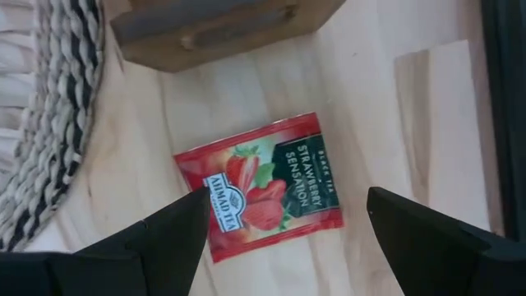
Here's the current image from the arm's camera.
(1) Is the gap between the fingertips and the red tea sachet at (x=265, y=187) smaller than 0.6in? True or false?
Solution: false
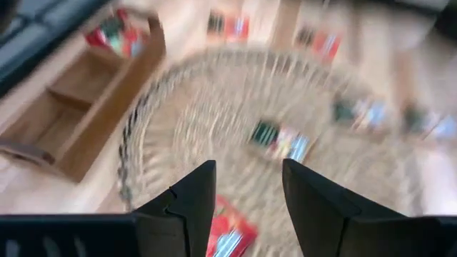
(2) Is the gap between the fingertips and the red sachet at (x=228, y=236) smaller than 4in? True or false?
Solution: false
